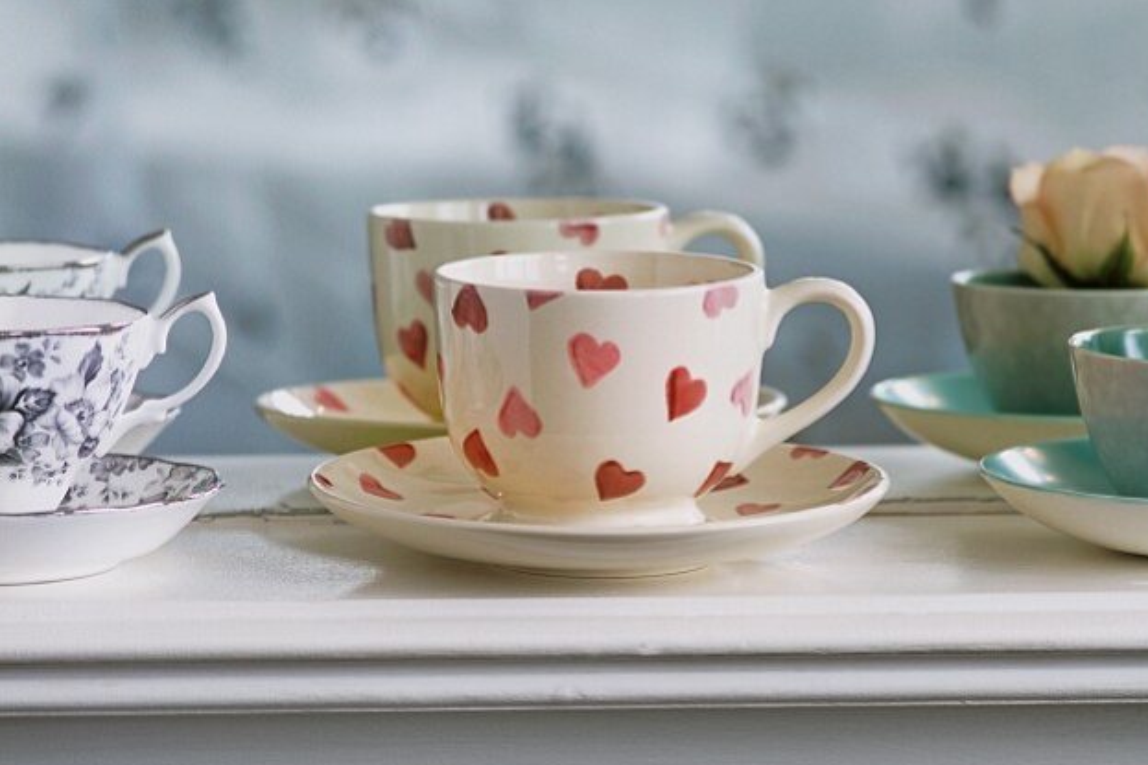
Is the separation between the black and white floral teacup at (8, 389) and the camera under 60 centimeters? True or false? false
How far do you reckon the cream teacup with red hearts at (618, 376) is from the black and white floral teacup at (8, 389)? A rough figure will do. As the crow flies, the cream teacup with red hearts at (618, 376) to the black and white floral teacup at (8, 389) is 18 centimeters.
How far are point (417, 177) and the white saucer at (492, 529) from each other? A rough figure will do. In the real scene, point (417, 177) and the white saucer at (492, 529) are separated by 29 centimeters, point to point.
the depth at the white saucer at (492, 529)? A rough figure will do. In this image, the depth of the white saucer at (492, 529) is roughly 98 centimeters.
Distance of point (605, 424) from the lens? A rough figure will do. The distance between the lens and point (605, 424) is 98 centimeters.
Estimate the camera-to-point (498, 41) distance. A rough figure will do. The depth of point (498, 41) is 124 centimeters.
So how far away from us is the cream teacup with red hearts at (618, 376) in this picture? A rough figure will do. Seen from the camera, the cream teacup with red hearts at (618, 376) lies at a depth of 98 centimeters.
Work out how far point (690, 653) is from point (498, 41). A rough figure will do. Between point (690, 653) and point (498, 41), the distance is 35 centimeters.
